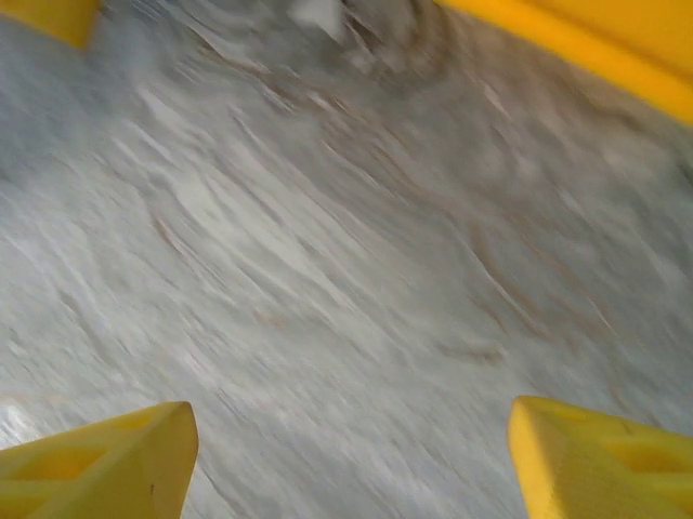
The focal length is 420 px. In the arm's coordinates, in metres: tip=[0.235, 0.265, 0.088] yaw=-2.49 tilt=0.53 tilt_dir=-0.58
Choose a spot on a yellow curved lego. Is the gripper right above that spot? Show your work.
Yellow curved lego: at (633, 42)
Going straight down, the gripper lands at: (388, 361)
Offset right in the image ≈ 0.074 m
Offset up in the image ≈ 0.094 m
Image right, in the arm's axes = (cos(yaw), sin(yaw)) = (cos(-2.49), sin(-2.49)) = (-0.795, -0.606)
Image up, in the arm's axes = (-sin(yaw), cos(yaw)) = (0.606, -0.795)
Move = offset right · image right + offset up · image up = 0.074 · (-0.795, -0.606) + 0.094 · (0.606, -0.795) = (-0.002, -0.120) m
Target = tip + move = (0.235, 0.265) + (-0.002, -0.120) = (0.233, 0.145) m
Distance to move = √((-0.002)² + (-0.120)²) = 0.120 m
Lined up (within 0.02 m)? 0.120 ≥ 0.02, so no
